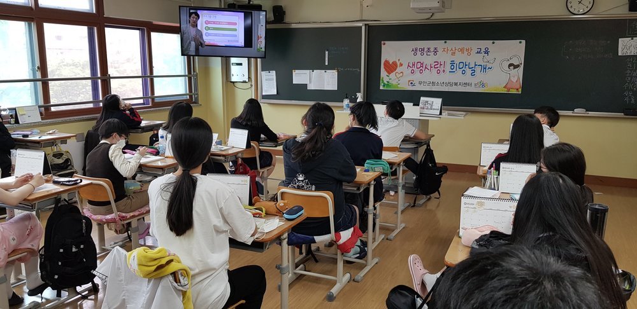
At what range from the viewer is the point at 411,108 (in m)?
5.61

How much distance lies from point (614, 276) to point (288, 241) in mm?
2004

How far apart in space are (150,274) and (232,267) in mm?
2077

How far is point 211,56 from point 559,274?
22.8 ft

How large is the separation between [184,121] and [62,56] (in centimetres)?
490

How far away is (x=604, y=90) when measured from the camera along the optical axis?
6.07m

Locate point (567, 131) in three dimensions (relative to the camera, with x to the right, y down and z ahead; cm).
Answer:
(336, -31, 637)

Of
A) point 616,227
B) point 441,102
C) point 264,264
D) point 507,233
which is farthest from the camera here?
point 441,102

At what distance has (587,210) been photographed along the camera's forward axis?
208 centimetres

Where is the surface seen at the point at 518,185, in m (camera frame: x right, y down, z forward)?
(1.27, 0.20, 2.99)

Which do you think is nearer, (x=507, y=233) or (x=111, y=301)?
(x=111, y=301)

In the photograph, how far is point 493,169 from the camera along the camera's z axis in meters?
3.38

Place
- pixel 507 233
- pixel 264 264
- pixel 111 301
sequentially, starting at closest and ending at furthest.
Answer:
pixel 111 301
pixel 507 233
pixel 264 264

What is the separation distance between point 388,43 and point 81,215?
17.0 feet

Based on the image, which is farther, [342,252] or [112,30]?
[112,30]

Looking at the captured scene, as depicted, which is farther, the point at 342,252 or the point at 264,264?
the point at 264,264

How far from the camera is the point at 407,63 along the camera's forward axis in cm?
694

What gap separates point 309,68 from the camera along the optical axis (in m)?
7.54

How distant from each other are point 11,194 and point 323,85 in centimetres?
525

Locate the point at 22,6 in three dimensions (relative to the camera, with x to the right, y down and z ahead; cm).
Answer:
(-343, -173, 548)

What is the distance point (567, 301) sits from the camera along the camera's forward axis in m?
0.53

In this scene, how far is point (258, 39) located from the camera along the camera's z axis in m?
7.16

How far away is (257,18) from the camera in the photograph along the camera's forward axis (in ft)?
23.3
